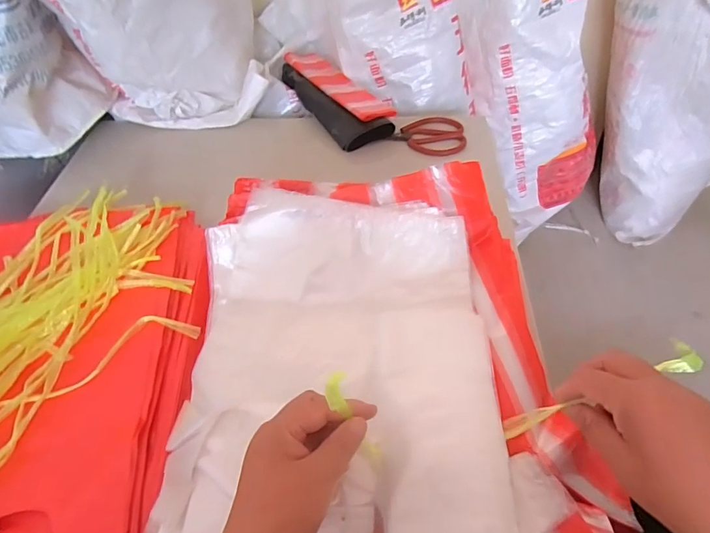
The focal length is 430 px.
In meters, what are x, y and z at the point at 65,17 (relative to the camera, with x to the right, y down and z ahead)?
(-0.483, -0.416, 0.713)

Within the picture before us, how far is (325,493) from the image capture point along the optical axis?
0.972 feet

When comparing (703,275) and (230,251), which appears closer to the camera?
(230,251)

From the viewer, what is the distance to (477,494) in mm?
329

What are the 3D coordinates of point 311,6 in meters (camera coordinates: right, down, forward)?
(-0.092, -0.552, 0.906)

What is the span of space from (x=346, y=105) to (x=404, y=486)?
0.656 metres

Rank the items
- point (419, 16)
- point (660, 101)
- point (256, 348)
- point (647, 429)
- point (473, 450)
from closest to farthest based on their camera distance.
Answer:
point (647, 429) → point (473, 450) → point (256, 348) → point (419, 16) → point (660, 101)

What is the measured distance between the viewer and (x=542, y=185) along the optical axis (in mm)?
1105

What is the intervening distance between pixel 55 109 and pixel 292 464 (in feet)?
2.505

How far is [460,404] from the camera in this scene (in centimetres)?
37.5

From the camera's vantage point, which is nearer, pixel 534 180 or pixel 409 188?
pixel 409 188

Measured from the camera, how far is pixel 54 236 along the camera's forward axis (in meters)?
0.600

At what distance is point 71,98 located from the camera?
76.8cm

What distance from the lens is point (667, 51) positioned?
90.1 centimetres

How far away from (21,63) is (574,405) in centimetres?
87.8

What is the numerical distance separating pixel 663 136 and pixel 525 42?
1.418 ft

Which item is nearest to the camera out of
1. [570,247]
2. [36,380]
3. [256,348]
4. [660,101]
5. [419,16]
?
[256,348]

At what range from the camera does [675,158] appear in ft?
3.381

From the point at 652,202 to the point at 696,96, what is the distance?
26.2cm

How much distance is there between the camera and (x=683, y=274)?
1.070 metres

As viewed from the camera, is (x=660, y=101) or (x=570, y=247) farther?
(x=570, y=247)

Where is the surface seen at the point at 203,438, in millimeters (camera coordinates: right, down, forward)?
(-135, 153, 381)

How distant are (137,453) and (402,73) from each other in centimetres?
78.9
